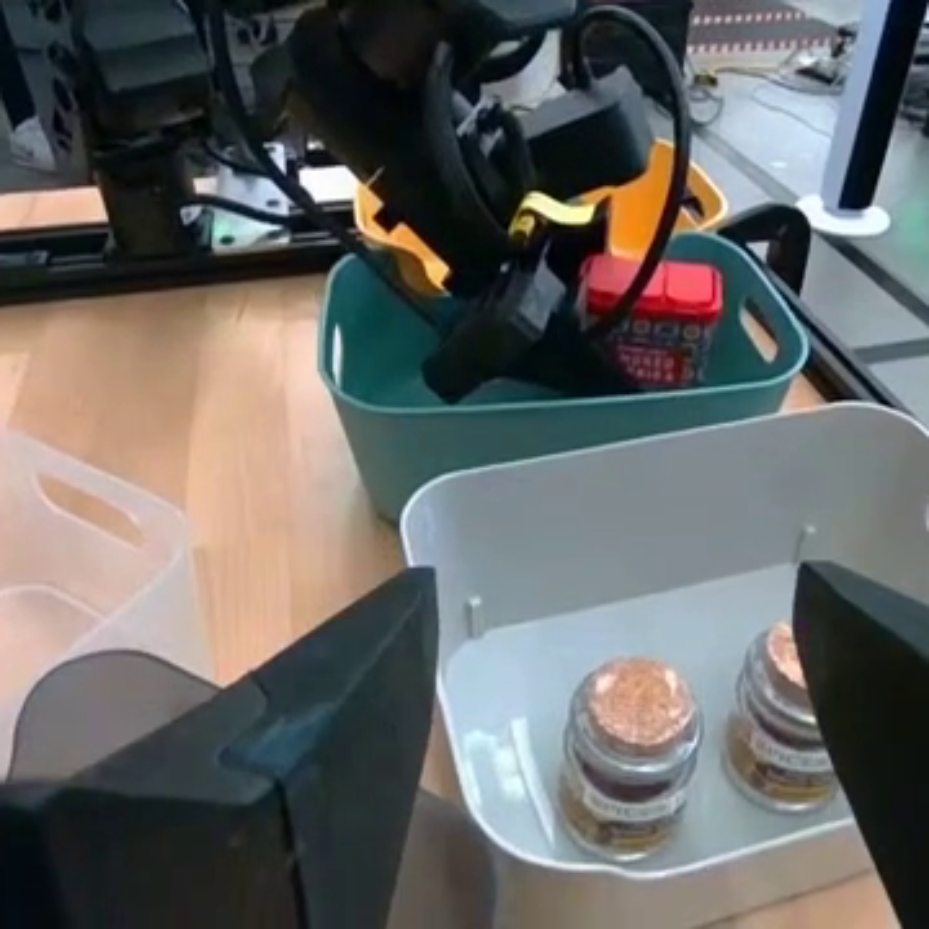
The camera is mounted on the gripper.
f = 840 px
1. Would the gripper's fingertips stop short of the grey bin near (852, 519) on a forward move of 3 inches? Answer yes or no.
yes
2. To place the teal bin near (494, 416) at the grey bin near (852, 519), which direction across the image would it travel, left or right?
right
